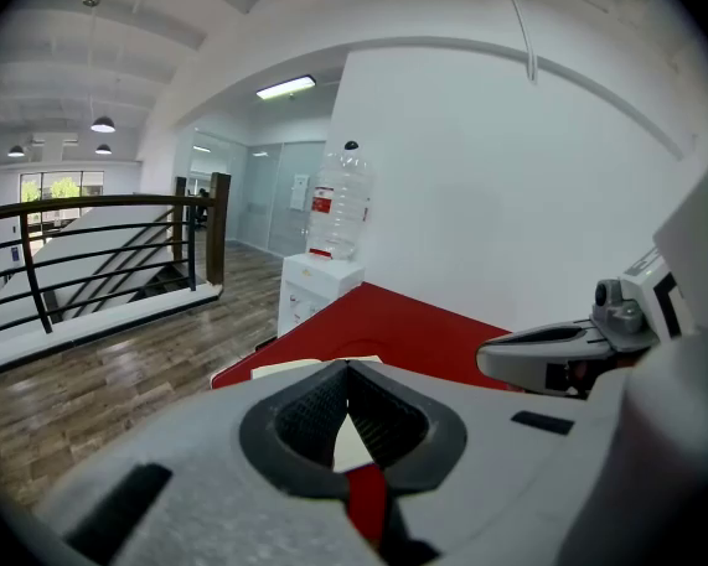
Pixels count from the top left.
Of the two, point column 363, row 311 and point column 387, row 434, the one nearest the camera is point column 387, row 434.
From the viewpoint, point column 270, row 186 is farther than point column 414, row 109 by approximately 282.6 centimetres.
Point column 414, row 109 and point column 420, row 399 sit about 111.2 centimetres from each other.
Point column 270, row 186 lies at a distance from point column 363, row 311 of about 401.0 centimetres.
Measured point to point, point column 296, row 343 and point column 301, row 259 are 45.3 centimetres apart.
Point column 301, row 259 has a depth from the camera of 80.1 centimetres.
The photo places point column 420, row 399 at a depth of 6.4 centimetres.
